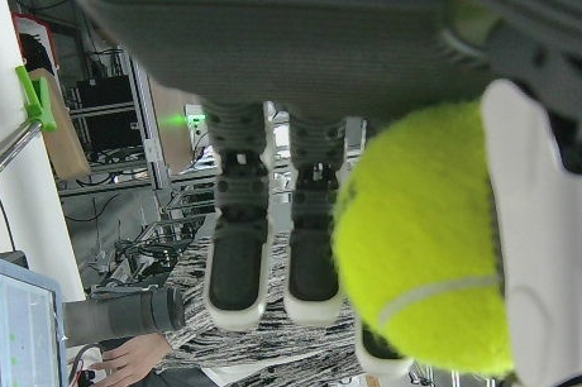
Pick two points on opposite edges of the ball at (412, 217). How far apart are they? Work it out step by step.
Actual span ≈ 4.6 cm
Edges: (401, 120), (430, 366)
Span in the image = √((430 − 401)² + (366 − 120)²) = 248 px
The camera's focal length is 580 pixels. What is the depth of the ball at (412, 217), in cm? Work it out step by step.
Depth = focal length × actual span / span in the image = 580 × 4.6 / 248 = 10.8 cm
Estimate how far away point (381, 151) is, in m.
0.104
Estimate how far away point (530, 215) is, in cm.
7.5
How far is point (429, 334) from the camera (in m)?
0.106
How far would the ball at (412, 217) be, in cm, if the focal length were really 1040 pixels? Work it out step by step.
Depth = focal length × actual span / span in the image = 1040 × 4.6 / 248 = 19.3 cm
